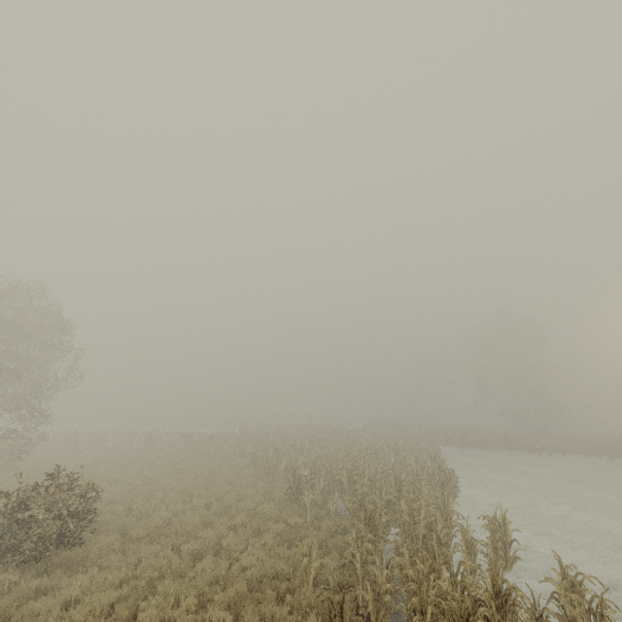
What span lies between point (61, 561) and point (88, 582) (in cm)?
252

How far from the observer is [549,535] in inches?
492

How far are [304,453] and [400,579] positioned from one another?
1386 centimetres

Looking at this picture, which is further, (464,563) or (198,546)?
(198,546)

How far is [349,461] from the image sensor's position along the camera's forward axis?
1866 cm

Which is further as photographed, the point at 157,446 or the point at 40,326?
the point at 157,446

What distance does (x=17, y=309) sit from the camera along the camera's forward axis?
20750mm

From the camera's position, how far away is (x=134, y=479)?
17.6 metres

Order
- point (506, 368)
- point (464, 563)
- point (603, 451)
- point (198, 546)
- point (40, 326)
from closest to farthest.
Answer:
point (464, 563) < point (198, 546) < point (40, 326) < point (603, 451) < point (506, 368)

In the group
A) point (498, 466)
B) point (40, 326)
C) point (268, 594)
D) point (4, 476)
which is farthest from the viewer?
point (498, 466)

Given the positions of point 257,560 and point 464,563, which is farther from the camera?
point 257,560

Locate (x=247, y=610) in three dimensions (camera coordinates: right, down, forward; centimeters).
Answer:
(-142, 670, 695)

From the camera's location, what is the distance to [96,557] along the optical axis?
900cm

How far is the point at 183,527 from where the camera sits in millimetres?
10906

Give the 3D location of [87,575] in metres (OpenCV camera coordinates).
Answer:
(-5.66, 6.72, 7.89)

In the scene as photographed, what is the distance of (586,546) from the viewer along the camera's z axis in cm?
1162

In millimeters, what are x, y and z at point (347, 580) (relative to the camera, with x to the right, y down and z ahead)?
(939, 6951, 8016)

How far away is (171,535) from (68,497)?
135 inches

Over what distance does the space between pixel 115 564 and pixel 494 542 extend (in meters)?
10.7

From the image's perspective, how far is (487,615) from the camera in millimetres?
5391

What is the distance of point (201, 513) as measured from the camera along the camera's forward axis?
12.9m
